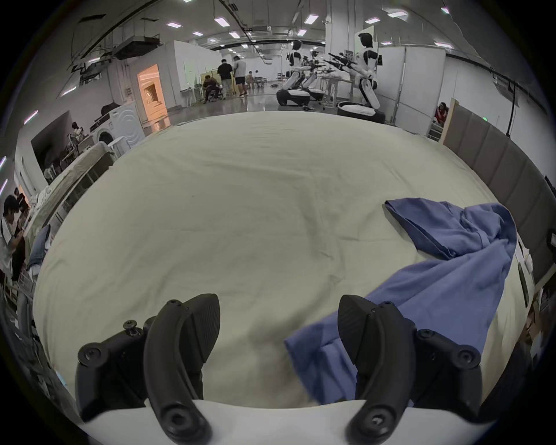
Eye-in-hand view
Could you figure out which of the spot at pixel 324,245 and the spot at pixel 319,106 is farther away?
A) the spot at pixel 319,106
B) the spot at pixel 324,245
A
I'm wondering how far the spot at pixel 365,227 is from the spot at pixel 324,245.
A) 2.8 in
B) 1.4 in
A
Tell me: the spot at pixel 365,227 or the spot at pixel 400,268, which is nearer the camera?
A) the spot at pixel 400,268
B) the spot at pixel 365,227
A
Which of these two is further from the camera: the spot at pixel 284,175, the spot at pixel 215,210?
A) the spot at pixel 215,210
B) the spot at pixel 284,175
B
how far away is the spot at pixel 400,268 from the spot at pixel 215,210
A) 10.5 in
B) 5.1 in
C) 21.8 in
A
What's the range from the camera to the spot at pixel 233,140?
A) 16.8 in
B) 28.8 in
A
